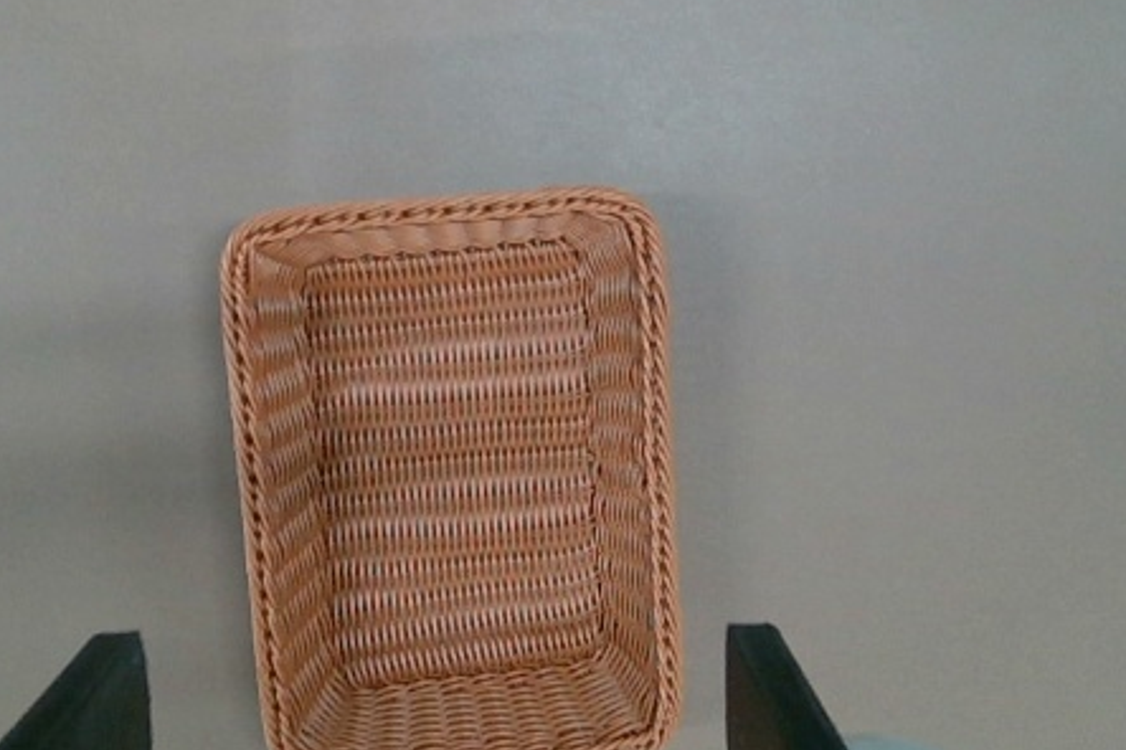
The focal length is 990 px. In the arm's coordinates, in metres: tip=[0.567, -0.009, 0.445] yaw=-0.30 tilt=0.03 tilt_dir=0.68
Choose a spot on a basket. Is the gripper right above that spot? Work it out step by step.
Basket: pixel (450, 361)
Where the gripper would land: (466, 319)
Offset right in the image: about -0.010 m
Offset up in the image: about -0.025 m
Image right, in the arm's axes = (cos(yaw), sin(yaw)) = (cos(-0.30), sin(-0.30)) = (0.955, -0.296)
Image up, in the arm's axes = (-sin(yaw), cos(yaw)) = (0.296, 0.955)
Move = offset right * image right + offset up * image up = -0.010 * (0.955, -0.296) + (-0.025) * (0.296, 0.955) = (-0.017, -0.021) m
Goal = tip + move = (0.567, -0.009) + (-0.017, -0.021) = (0.550, -0.030) m
Distance to move = sqrt((-0.017)^2 + (-0.021)^2) = 0.027 m
Lined up (within 0.02 m)? 0.027 >= 0.02, so no
